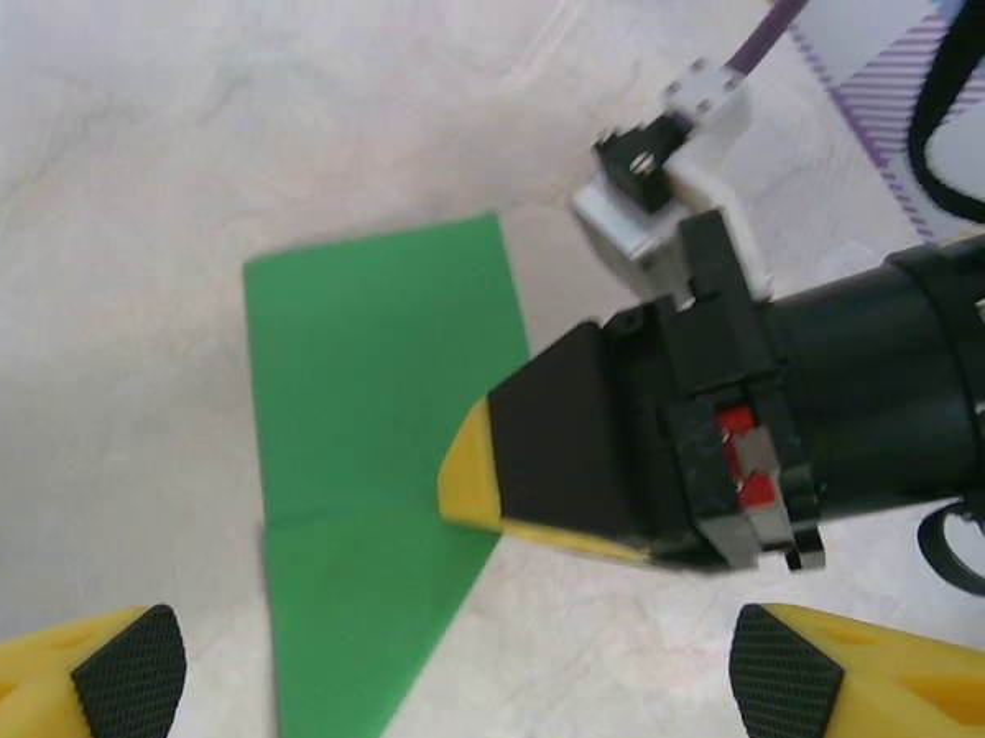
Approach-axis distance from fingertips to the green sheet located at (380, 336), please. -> Approx. 6.9 inches.
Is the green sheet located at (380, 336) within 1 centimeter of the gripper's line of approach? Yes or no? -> no
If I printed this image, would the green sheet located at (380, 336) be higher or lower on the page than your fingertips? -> Higher.
